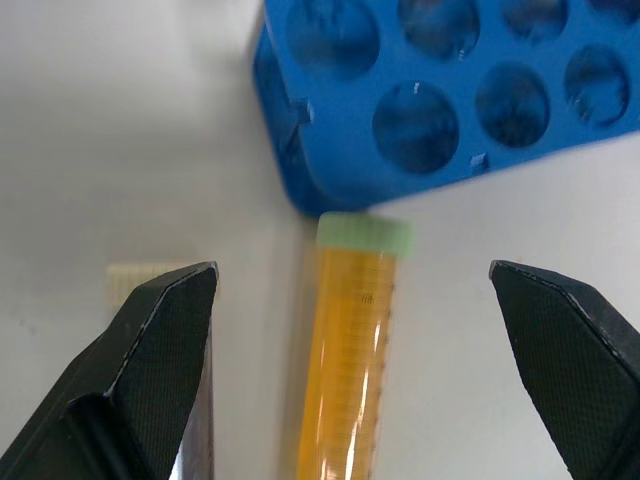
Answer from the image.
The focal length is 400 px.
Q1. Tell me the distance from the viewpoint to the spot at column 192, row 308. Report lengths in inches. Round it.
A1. About 3in.

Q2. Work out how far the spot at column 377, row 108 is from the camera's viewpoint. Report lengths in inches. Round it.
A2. About 5in.

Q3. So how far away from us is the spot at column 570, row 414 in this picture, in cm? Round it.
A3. About 7cm.

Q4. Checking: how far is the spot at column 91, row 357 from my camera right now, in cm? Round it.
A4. About 6cm.

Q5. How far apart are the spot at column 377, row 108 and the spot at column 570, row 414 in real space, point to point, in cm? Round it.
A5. About 10cm.

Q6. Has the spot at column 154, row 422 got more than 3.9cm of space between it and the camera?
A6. Yes.

